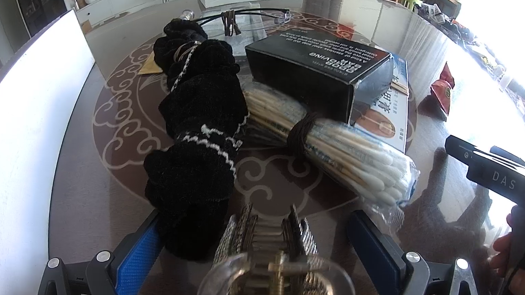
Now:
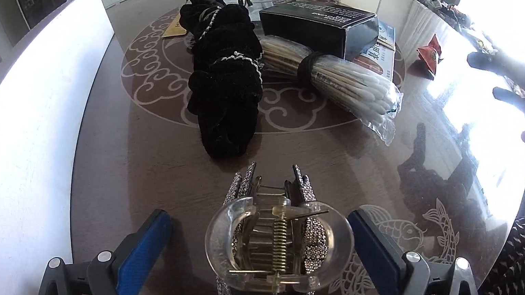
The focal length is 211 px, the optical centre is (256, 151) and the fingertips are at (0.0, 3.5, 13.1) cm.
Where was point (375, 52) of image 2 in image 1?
[386, 101]
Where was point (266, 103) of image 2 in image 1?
[247, 180]
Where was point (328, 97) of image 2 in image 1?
[324, 173]
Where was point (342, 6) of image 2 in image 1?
[346, 40]
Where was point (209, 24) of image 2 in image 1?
[183, 69]
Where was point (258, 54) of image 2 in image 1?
[241, 118]
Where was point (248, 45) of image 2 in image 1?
[225, 110]
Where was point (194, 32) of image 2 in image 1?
[168, 76]
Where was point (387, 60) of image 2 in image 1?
[400, 111]
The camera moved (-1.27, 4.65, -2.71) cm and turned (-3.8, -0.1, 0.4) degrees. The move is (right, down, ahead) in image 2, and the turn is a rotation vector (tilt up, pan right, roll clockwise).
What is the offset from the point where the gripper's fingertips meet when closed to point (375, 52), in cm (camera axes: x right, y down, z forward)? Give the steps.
Same point in image 1: (386, 101)
Lens distortion: too large to triangulate
Estimated depth ~ 16.3 cm
Right of the camera ~ 11.5 cm
Down from the camera ~ -9.6 cm
Offset = (right, down, depth) - fingertips = (11.5, -9.6, 16.3) - (0.0, 3.5, 13.1) = (11.5, -13.1, 3.2) cm
Between the fingers? no
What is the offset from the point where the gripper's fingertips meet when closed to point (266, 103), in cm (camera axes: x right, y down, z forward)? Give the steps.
Same point in image 1: (247, 180)
Lens distortion: small
Corrected for the turn = (247, 180) rotated by (3.8, 0.1, -0.4) degrees = (248, 166)
Shift in y = 166 - 103 = 63 px
Pixels from centre = 166 - 151 = 15 px
Depth = (focal length * move down - pixels from centre * move ahead) / shift = (211 * 4.65 - 15 * (-2.71)) / 63 = (981.15 - (-40.65)) / 63 = 1021.8 / 63 = 16.2 cm
Right of the camera = (x - centre x) * depth / focal length = (266 - 256) * 16.2 / 211 = 0.8 cm
Down from the camera = (y - centre y) * depth / focal length = (103 - 151) * 16.2 / 211 = -3.7 cm
Offset = (right, down, depth) - fingertips = (0.8, -3.7, 16.2) - (0.0, 3.5, 13.1) = (0.8, -7.2, 3.1) cm
Between the fingers? no
